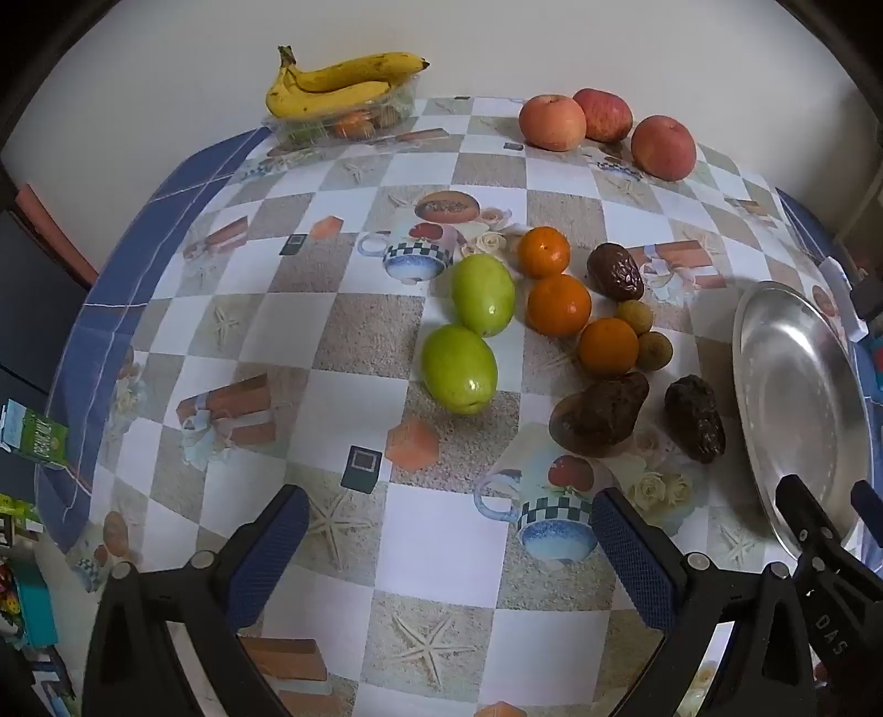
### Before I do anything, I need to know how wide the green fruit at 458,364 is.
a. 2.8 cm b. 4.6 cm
b. 4.6 cm

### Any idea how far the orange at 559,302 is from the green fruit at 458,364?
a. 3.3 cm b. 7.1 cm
b. 7.1 cm

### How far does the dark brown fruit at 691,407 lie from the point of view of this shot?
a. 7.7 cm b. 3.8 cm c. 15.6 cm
c. 15.6 cm

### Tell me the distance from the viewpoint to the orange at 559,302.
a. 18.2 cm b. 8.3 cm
a. 18.2 cm

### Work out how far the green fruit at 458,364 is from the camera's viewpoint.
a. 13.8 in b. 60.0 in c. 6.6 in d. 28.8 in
c. 6.6 in

